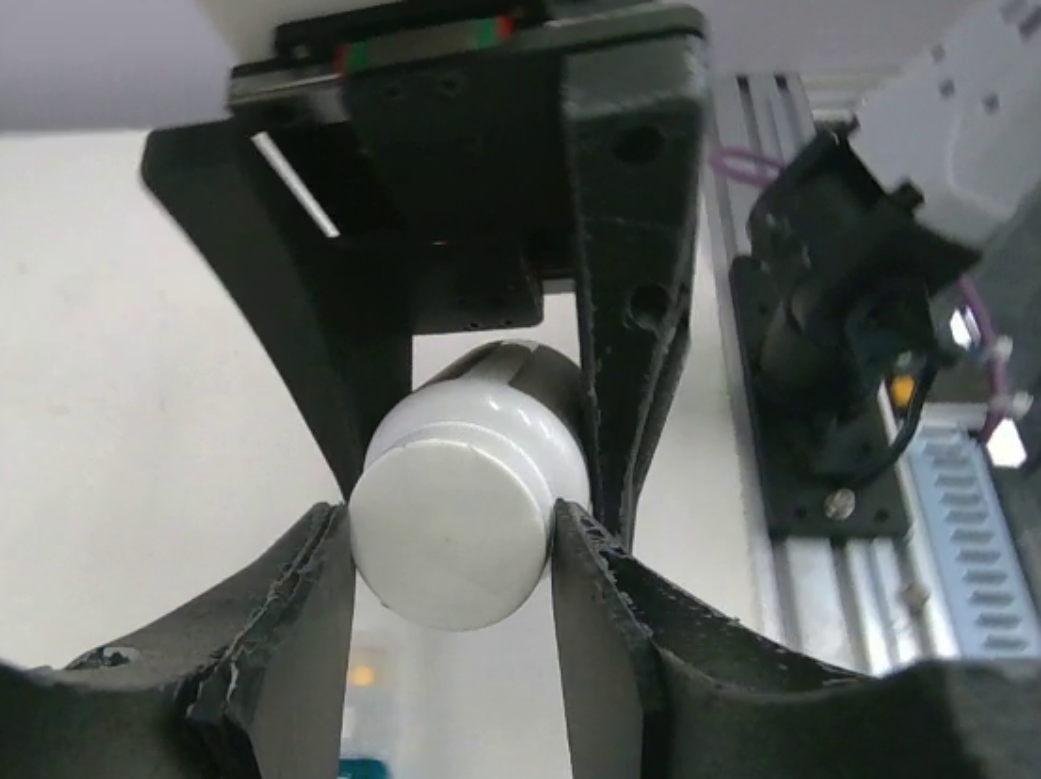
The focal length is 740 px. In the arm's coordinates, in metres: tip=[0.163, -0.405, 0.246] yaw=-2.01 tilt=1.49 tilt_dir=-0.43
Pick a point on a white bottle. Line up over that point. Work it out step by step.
White bottle: at (469, 463)
Where the gripper would land: (456, 522)
Offset right in the image ≈ 0.004 m
Offset up in the image ≈ 0.000 m
Image right, in the arm's axes = (cos(yaw), sin(yaw)) = (cos(-2.01), sin(-2.01)) = (-0.425, -0.905)
Image up, in the arm's axes = (-sin(yaw), cos(yaw)) = (0.905, -0.425)
Move = offset right × image right + offset up × image up = 0.004 × (-0.425, -0.905) + 0.000 × (0.905, -0.425) = (-0.002, -0.004) m
New position = tip + move = (0.163, -0.405) + (-0.002, -0.004) = (0.161, -0.409) m
Length of the move = √((-0.002)² + (-0.004)²) = 0.004 m
Already lined up (within 0.02 m)? 0.004 < 0.02, so yes
